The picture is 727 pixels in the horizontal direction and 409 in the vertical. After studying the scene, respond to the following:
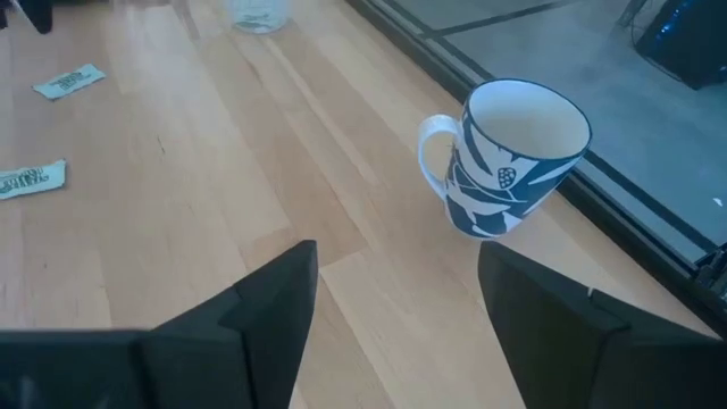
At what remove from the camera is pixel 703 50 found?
225.6 centimetres

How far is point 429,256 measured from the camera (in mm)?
303

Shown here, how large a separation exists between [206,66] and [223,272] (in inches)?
11.11

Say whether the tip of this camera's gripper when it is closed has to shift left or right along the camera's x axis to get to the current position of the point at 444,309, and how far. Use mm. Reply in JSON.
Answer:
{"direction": "right", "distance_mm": 50}

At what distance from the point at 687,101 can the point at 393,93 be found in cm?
261.9

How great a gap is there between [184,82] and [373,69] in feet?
0.73

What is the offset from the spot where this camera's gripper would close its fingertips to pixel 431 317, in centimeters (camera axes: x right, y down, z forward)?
(3.9, 6.4, 16.1)

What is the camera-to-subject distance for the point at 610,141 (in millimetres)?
1872

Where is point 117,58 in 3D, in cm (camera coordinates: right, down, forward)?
(-29.3, -17.4, 43.4)

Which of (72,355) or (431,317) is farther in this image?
(431,317)

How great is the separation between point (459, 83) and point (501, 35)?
8.192 ft

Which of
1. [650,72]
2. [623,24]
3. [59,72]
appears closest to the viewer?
[59,72]

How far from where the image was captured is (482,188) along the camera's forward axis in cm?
26.5

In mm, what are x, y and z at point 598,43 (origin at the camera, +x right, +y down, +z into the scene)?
(1652, -1133, 2569)

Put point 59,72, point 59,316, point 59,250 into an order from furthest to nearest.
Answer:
point 59,72 → point 59,250 → point 59,316

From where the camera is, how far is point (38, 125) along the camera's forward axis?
354 millimetres

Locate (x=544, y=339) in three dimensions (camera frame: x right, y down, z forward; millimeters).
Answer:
(36, 27, 73)

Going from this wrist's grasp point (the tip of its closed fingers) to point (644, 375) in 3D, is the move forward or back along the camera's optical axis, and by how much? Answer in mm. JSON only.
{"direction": "back", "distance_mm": 59}

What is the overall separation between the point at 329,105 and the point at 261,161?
112 mm

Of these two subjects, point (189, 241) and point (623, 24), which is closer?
point (189, 241)

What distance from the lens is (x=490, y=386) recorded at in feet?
0.80

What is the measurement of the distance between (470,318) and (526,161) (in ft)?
0.40

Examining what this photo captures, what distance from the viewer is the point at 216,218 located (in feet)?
1.01

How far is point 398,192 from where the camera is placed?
344 mm

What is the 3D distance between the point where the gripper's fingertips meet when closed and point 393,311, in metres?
0.17

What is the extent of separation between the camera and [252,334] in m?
0.06

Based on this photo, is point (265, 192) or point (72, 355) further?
point (265, 192)
